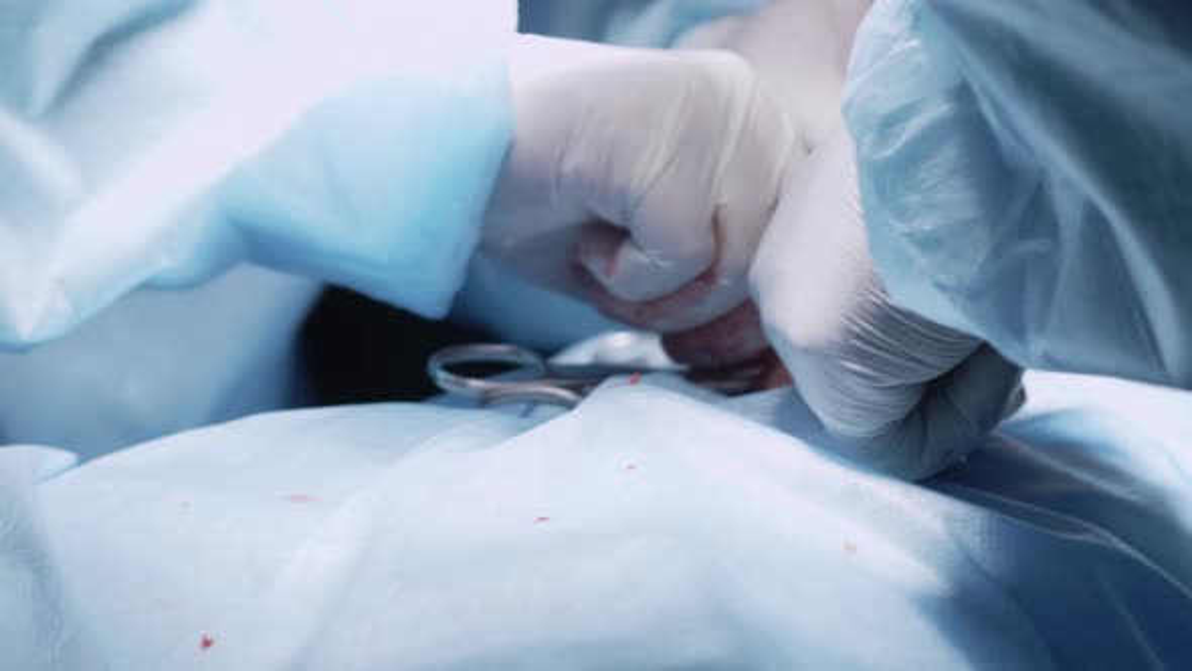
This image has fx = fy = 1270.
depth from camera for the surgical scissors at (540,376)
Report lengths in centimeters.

48.1 cm

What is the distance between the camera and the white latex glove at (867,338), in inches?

13.5 in

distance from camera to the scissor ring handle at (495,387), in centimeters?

45.1 cm

